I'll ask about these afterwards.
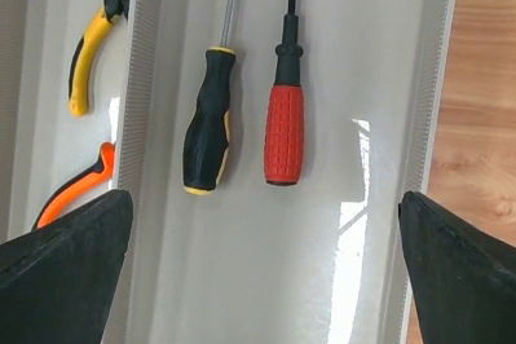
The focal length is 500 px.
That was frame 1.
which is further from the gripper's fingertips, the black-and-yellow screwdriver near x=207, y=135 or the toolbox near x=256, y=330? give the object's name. The toolbox
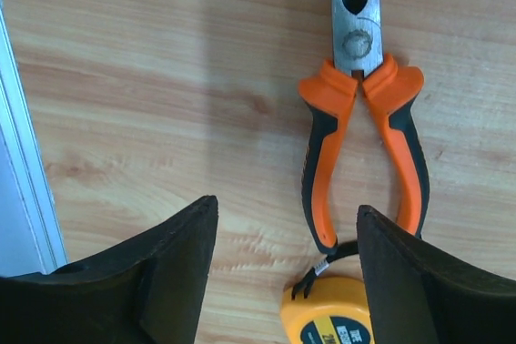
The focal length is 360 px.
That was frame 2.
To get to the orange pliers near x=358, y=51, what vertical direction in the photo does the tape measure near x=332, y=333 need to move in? Up
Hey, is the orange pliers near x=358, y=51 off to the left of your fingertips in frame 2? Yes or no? No
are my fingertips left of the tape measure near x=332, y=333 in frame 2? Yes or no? Yes
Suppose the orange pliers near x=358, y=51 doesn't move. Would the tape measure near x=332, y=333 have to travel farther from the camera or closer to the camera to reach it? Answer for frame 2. Closer
